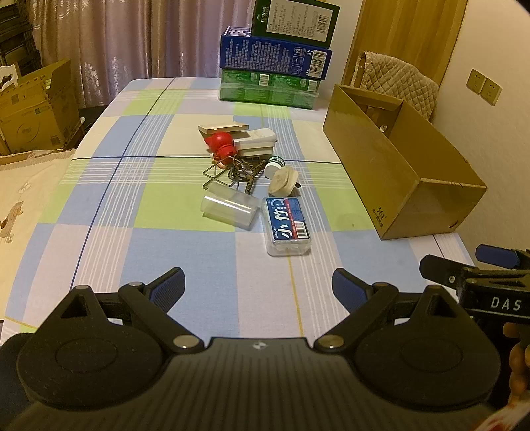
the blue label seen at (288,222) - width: 47 millimeters
